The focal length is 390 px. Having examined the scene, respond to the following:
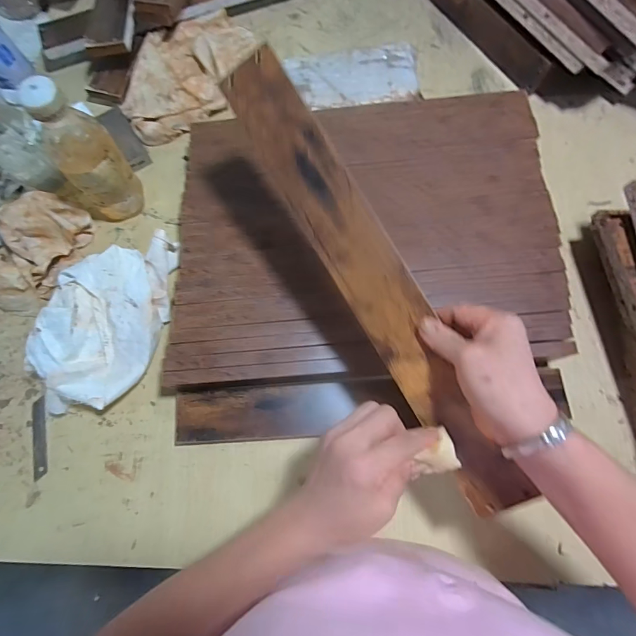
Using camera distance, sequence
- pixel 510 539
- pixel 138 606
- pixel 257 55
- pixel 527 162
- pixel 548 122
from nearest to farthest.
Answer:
pixel 138 606 → pixel 257 55 → pixel 510 539 → pixel 527 162 → pixel 548 122

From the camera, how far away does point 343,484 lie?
0.972ft

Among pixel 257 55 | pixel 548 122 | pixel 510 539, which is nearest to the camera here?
pixel 257 55

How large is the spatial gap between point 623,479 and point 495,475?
103 mm

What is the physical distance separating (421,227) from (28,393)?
1.832 ft

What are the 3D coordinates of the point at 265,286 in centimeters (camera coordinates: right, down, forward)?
(-6.7, -3.8, 47.0)

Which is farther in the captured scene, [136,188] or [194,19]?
[194,19]

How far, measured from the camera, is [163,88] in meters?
0.584

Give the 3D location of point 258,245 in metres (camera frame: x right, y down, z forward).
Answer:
(-0.078, -0.092, 0.485)

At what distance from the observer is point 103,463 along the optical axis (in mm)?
471

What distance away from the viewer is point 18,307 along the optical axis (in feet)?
1.667

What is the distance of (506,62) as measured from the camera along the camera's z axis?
625mm

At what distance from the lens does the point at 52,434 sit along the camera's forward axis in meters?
0.476

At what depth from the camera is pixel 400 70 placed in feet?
1.846

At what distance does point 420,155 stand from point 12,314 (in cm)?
60.3

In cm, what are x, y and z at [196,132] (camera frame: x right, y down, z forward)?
(-17.3, -25.9, 53.0)

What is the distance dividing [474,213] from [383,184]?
119 mm

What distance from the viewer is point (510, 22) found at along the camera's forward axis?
58.4 cm

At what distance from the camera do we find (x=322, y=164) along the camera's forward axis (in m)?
0.349

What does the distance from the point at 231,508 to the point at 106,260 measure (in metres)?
0.354

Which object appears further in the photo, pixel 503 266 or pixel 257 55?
pixel 503 266

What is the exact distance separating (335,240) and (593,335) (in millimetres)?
383
